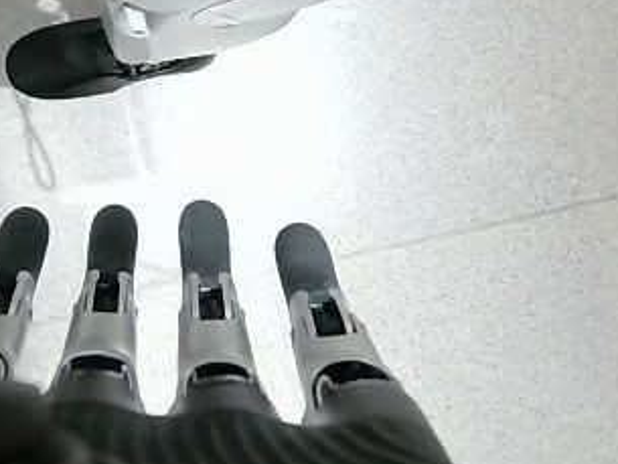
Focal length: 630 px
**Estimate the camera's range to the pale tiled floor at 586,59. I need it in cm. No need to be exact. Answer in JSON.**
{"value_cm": 67}

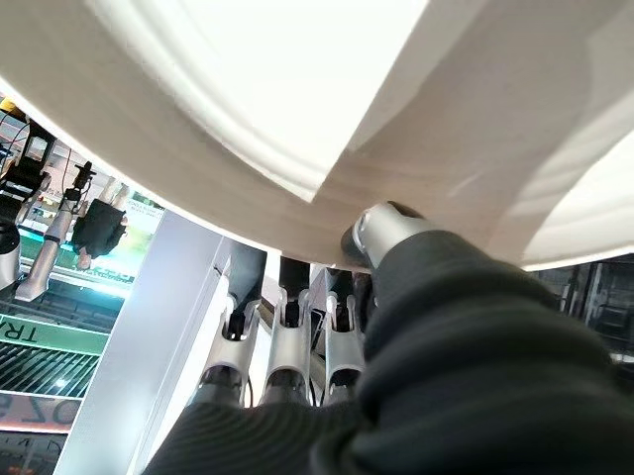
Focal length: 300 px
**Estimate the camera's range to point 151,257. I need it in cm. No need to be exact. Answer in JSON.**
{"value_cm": 176}

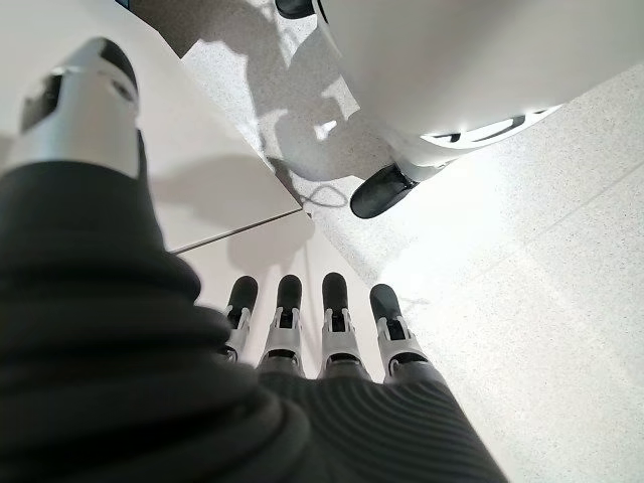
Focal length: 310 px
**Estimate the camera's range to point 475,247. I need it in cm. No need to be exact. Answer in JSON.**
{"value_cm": 61}

